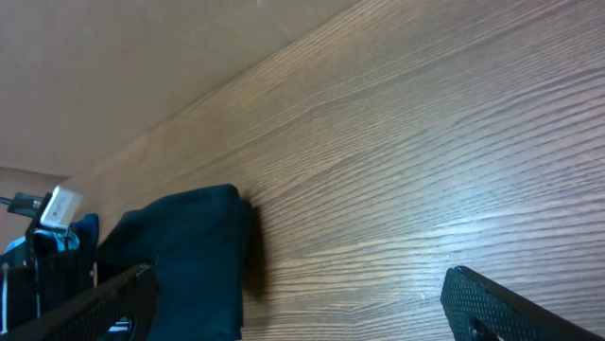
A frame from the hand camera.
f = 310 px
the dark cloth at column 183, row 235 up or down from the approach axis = Down.
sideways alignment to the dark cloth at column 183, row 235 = 6 inches to the left.
